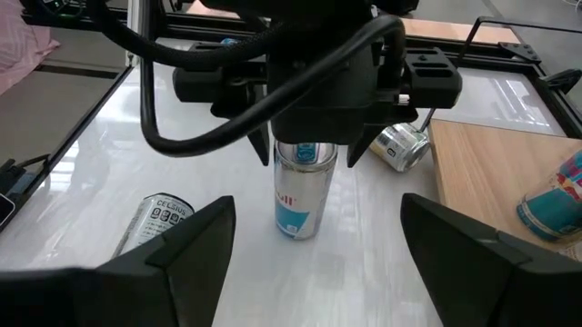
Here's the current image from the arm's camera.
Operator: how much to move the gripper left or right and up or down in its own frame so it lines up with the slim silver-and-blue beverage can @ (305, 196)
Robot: 3 millimeters to the right, then 64 millimeters down.
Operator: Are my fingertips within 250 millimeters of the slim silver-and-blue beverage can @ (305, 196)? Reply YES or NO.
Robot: YES.
